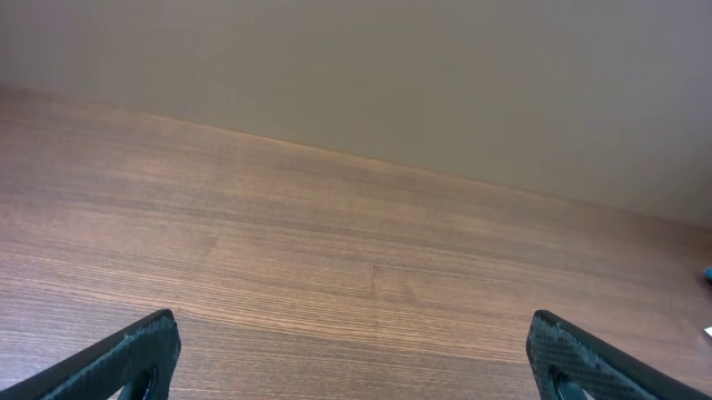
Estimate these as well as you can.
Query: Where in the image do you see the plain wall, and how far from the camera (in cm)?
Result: 356,67, 54.2 cm
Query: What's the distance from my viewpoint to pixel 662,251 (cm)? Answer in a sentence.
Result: The depth is 58.8 cm.
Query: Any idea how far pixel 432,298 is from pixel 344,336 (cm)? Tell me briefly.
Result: Roughly 10.8 cm.
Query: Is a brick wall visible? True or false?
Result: False.
